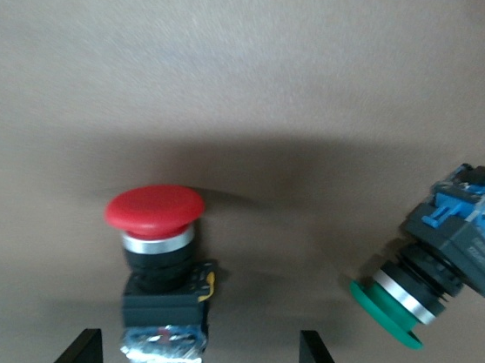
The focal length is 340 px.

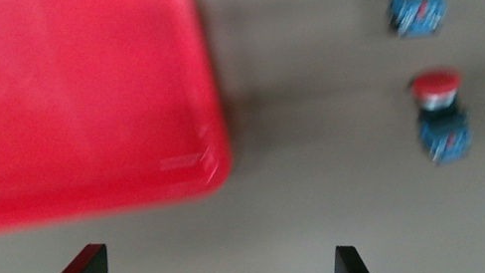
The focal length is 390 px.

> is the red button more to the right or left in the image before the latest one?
left
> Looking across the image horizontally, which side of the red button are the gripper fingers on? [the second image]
left
